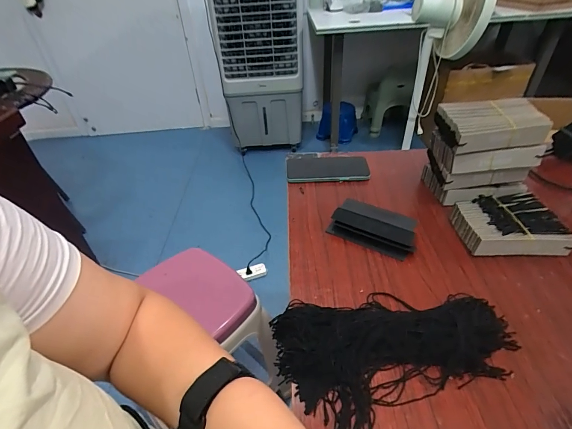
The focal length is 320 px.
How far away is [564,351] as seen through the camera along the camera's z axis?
0.361m

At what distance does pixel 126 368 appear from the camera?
260mm

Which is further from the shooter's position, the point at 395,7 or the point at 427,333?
the point at 395,7

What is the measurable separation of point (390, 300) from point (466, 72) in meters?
1.825

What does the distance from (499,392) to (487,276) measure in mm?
161

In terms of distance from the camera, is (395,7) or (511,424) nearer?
(511,424)

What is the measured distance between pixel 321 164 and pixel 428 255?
295 mm

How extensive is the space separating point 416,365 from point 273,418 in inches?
8.02

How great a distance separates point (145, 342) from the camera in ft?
0.893

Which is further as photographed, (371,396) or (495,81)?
(495,81)

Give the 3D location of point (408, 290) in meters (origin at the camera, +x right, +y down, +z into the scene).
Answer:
(0.163, 0.102, 0.435)

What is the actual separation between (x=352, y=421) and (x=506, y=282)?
0.282m

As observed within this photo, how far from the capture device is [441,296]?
42.4cm

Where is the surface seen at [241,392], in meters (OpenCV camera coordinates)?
(-0.033, 0.132, 0.237)

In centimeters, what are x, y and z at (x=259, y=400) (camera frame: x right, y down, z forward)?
(-1.9, 13.4, 23.1)

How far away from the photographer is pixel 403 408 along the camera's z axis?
0.324 m

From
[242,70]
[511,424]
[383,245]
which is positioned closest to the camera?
[511,424]

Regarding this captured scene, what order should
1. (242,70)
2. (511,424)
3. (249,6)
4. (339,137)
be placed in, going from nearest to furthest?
(511,424) < (249,6) < (242,70) < (339,137)

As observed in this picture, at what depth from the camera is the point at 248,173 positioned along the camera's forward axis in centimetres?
188.9

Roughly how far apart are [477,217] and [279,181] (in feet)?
3.837

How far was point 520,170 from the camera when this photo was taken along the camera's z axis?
51.7 centimetres

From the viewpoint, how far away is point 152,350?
267 millimetres

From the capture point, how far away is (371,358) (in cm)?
35.7
